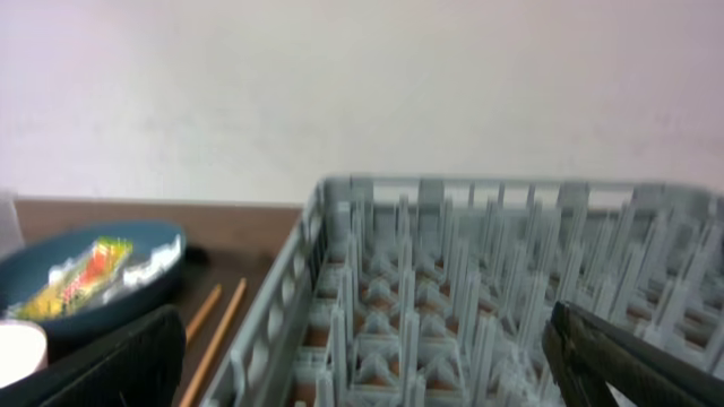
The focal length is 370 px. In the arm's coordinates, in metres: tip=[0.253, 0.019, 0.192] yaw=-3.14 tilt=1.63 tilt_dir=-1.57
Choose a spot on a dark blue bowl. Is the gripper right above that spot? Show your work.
Dark blue bowl: pixel (76, 328)
Going straight down, the gripper lands: below the picture
Gap right in the picture ≈ -0.267 m
Gap up in the picture ≈ 0.191 m
Picture right, in the arm's axes = (cos(yaw), sin(yaw)) = (cos(-3.14), sin(-3.14)) = (-1.000, -0.002)
Picture up, in the arm's axes = (-sin(yaw), cos(yaw)) = (0.002, -1.000)
Move = gap right × picture right + gap up × picture up = -0.267 × (-1.000, -0.002) + 0.191 × (0.002, -1.000) = (0.267, -0.190) m
Target = tip + move = (0.253, 0.019) + (0.267, -0.190) = (0.520, -0.171) m
Length of the move = √(0.267² + (-0.190)²) = 0.328 m
Lined up (within 0.02 m)? 0.328 ≥ 0.02, so no
